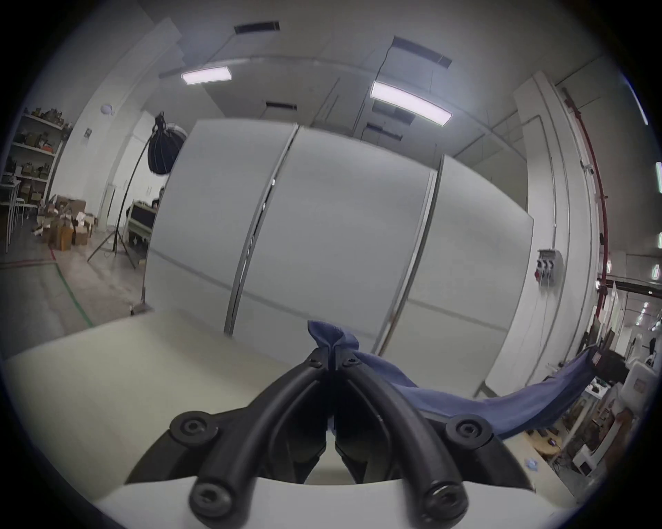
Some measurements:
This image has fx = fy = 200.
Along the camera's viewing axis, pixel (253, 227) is 115.1 centimeters out.
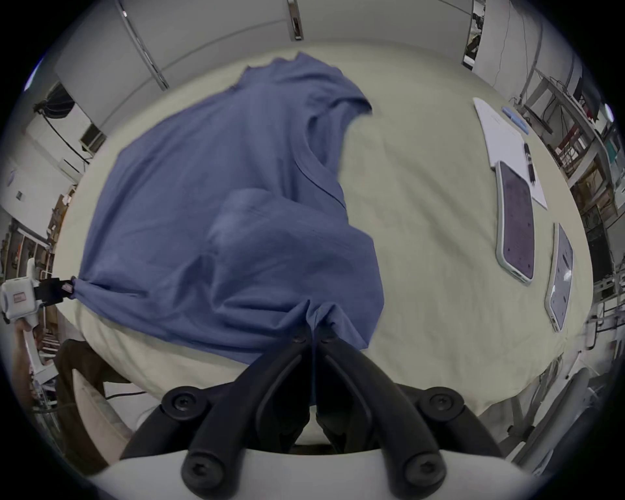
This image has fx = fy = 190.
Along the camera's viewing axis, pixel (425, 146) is 15.6 centimeters out.
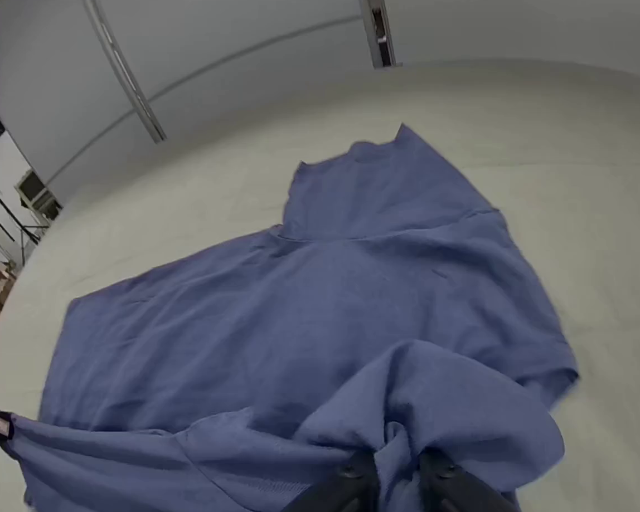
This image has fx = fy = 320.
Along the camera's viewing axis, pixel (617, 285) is 17.0 centimeters out.
